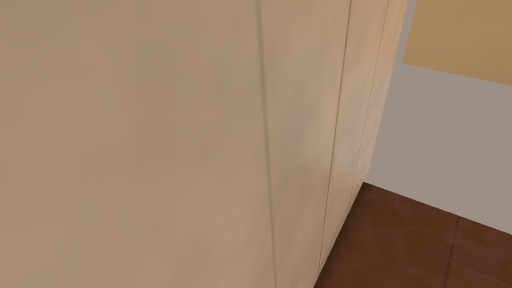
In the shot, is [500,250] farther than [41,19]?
Yes

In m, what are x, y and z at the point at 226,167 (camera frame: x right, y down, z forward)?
(-0.016, 0.013, 0.189)

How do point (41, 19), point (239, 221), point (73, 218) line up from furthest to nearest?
point (239, 221) → point (73, 218) → point (41, 19)

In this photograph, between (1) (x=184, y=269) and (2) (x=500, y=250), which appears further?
(2) (x=500, y=250)

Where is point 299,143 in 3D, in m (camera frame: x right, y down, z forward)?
(0.036, 0.000, 0.289)

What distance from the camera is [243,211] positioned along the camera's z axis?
0.229m

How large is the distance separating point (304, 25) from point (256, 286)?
224 millimetres

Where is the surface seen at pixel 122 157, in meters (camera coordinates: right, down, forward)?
(-0.046, 0.005, 0.120)

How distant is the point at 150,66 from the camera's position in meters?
0.118

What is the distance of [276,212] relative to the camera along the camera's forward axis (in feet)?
0.960

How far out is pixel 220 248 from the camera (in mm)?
215

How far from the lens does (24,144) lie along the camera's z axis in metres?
0.089

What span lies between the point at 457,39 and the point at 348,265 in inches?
30.31

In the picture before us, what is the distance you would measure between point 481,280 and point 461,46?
69.9cm

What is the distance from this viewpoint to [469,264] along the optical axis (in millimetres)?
634

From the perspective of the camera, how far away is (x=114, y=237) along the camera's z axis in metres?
0.129

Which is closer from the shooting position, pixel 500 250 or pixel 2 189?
pixel 2 189

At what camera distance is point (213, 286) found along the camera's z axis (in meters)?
0.225

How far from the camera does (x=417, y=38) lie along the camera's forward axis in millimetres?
1069

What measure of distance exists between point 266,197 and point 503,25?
101.0cm

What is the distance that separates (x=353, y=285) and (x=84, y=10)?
642 millimetres

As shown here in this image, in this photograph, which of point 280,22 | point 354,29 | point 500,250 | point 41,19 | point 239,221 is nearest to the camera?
point 41,19

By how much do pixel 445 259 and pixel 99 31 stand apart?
0.720m
